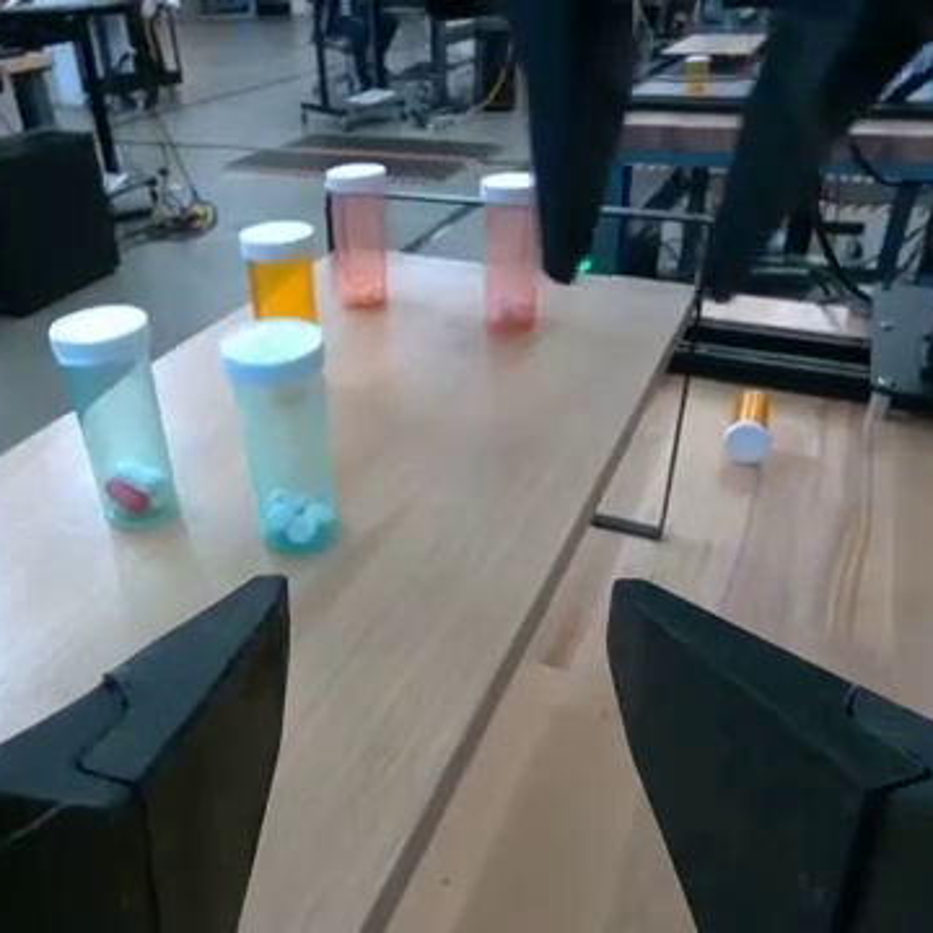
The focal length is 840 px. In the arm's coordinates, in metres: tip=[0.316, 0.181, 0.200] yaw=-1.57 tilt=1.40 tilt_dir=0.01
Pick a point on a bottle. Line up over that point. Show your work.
Bottle: at (276, 434)
Spot straight below the gripper: (473, 923)
Offset right in the image ≈ -0.042 m
Offset up in the image ≈ 0.112 m
Image right, in the arm's axes = (cos(yaw), sin(yaw)) = (cos(-1.57), sin(-1.57)) = (0.001, -1.000)
Image up, in the arm's axes = (-sin(yaw), cos(yaw)) = (1.000, 0.001)
Move = offset right × image right + offset up × image up = -0.042 × (0.001, -1.000) + 0.112 × (1.000, 0.001) = (0.112, 0.042) m
Goal = tip + move = (0.316, 0.181) + (0.112, 0.042) = (0.428, 0.223) m
Distance to move = √(0.112² + 0.042²) = 0.120 m
Lined up already (within 0.02 m)? 0.120 ≥ 0.02, so no
